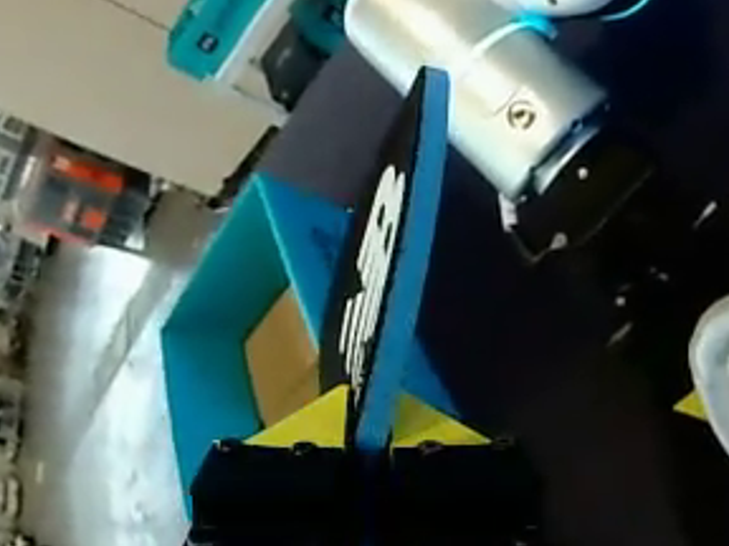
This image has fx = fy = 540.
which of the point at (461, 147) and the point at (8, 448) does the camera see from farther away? The point at (8, 448), I'd say.
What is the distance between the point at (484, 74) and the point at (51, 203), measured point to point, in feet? roughly 13.5 feet
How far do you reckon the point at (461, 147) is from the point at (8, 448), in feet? Looks like 26.1 feet.
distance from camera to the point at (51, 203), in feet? 11.8 feet, roughly.
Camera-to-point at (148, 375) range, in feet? About 10.9 feet from the camera.
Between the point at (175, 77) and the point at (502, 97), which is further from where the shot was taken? The point at (175, 77) is farther.
